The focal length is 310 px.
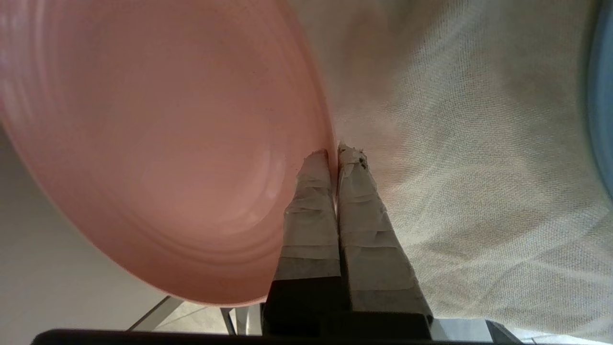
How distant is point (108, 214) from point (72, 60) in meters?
0.099

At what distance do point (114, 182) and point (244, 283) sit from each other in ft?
0.377

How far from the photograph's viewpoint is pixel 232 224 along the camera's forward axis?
21.2 cm

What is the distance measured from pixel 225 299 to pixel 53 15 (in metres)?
0.188

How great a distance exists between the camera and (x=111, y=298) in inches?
9.94

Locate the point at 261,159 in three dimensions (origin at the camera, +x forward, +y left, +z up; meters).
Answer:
(0.194, 0.030, 0.009)

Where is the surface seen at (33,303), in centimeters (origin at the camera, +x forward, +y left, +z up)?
(21.1, 19.0, -8.9)

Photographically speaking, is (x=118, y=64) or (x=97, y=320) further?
(x=97, y=320)

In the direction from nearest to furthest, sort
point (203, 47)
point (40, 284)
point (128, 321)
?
point (203, 47)
point (40, 284)
point (128, 321)

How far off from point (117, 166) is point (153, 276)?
0.259 feet

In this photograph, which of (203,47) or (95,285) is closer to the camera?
(203,47)

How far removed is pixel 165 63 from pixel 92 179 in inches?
3.71

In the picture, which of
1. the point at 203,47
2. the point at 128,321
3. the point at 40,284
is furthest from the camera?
the point at 128,321

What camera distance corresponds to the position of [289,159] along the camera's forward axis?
0.180 meters

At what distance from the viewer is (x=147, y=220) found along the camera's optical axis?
0.706ft

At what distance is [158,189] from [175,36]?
0.103m

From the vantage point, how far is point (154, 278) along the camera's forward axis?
0.655 ft

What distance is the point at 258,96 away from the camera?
17.6 cm

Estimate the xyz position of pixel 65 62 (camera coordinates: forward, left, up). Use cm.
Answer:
(18.2, 14.5, 6.7)

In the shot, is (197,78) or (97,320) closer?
(197,78)

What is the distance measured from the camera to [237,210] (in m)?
0.210

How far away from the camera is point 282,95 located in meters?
0.164

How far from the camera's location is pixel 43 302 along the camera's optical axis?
21.5 centimetres
